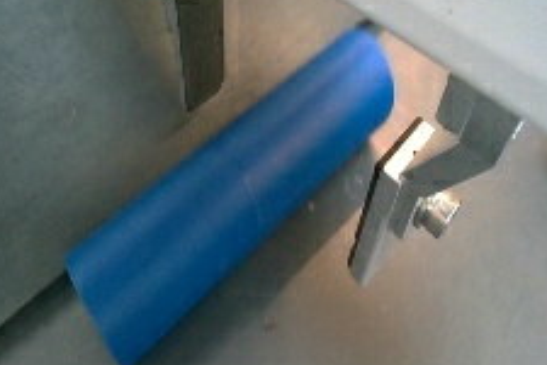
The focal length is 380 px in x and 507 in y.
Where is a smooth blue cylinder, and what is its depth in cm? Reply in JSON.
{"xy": [149, 266], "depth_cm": 13.2}
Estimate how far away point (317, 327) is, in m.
0.16
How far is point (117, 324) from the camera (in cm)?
12.9
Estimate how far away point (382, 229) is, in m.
0.12
